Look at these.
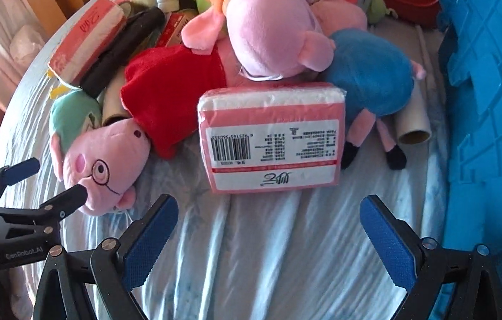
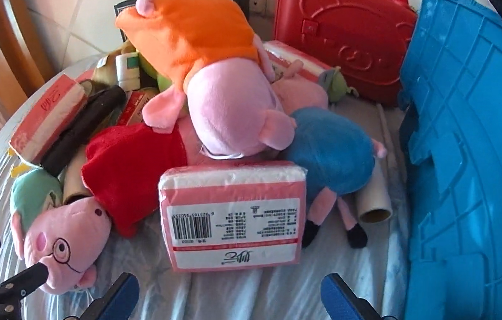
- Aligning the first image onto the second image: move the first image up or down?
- Down
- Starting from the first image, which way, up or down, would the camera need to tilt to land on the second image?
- Up
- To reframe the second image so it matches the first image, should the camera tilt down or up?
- Down
